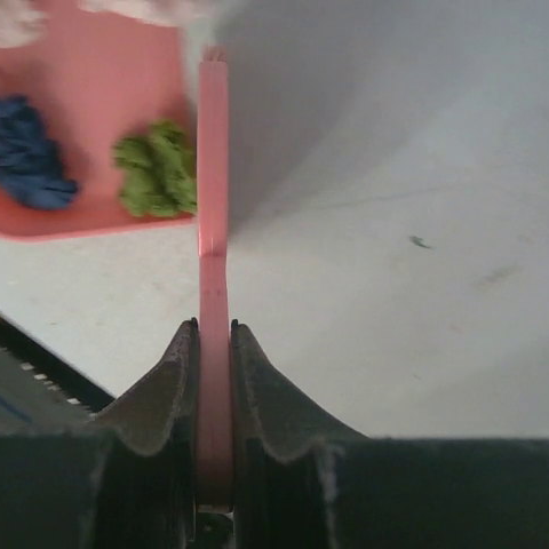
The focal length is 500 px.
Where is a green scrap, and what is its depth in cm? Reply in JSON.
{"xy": [154, 160], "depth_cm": 26.2}
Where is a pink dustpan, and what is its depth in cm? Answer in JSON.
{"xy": [97, 73], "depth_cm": 24.9}
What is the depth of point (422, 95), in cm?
22.9
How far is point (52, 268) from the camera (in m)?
0.33
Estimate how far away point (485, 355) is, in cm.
29.8
